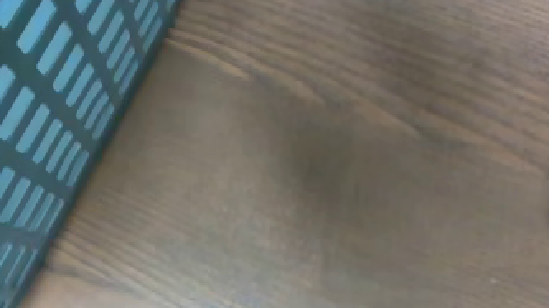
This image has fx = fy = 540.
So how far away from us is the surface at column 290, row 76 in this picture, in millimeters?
roughly 422 mm
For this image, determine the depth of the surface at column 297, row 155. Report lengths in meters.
roughly 0.403 m
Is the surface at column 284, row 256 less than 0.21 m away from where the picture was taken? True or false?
false
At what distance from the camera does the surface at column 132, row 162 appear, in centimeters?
roughly 40.1 cm
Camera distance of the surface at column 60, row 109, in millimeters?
roughly 276 mm
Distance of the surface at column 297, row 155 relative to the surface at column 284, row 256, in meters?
roughly 0.075 m
